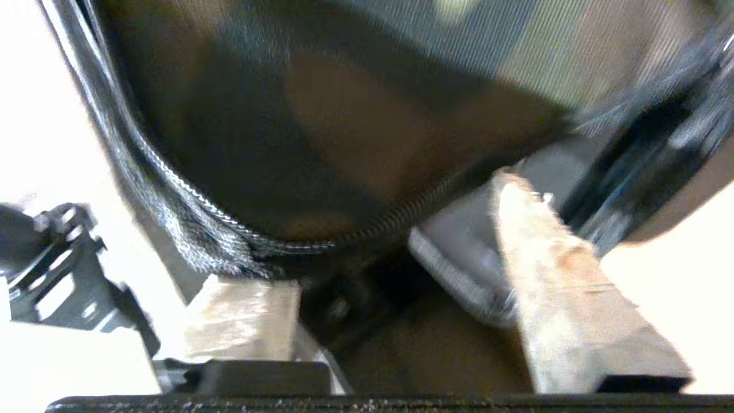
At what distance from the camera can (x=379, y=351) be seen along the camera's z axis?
312mm

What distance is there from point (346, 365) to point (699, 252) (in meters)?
0.282

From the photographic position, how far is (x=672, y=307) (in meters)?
0.301

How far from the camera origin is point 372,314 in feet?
1.073

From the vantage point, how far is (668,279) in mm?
296

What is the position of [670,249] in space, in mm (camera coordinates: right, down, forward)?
(239, 32, 289)

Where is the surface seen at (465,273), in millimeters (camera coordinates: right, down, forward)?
(64, 43, 242)

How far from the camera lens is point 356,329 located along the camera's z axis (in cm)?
31.6

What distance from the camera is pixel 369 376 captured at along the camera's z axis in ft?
0.975

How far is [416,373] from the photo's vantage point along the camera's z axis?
31.8cm

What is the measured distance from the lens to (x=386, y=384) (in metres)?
0.300

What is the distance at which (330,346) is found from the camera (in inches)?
11.76

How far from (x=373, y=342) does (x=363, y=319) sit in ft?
0.068

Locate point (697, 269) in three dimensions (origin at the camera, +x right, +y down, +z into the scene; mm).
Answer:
(252, 46, 279)
